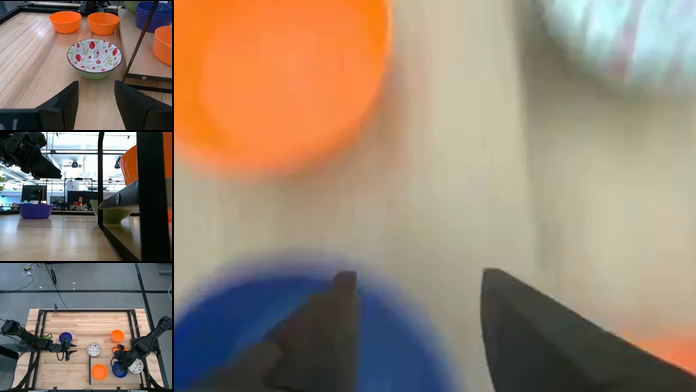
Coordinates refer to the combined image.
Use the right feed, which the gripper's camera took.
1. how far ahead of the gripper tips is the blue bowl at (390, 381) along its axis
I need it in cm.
~7.3 cm
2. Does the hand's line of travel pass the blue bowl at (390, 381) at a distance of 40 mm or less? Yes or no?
no
